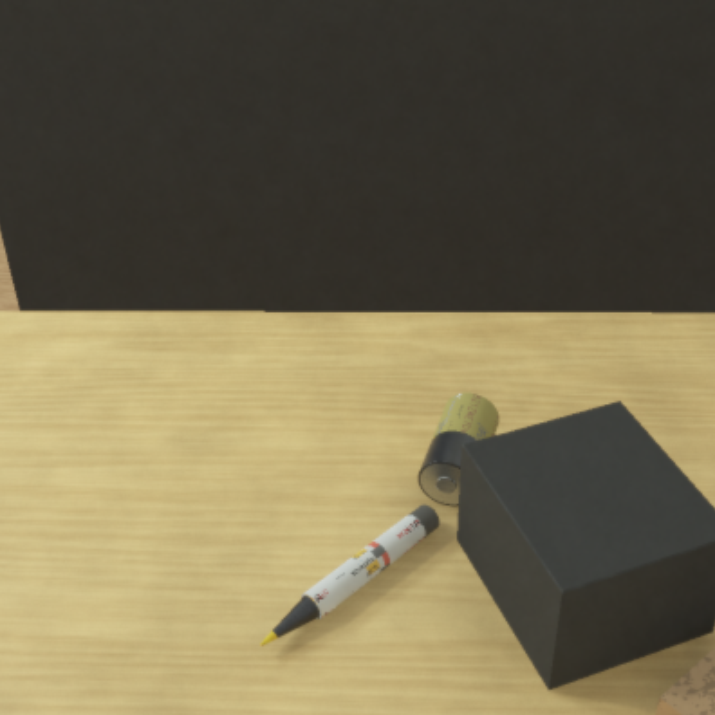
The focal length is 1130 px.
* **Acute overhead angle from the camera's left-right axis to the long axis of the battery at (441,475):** 72°
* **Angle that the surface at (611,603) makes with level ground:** 90°
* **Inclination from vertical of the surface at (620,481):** 90°
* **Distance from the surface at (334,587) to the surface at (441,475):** 91 mm
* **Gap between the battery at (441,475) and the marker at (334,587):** 13 mm
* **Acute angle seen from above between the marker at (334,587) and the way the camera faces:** 46°
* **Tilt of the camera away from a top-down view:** 52°
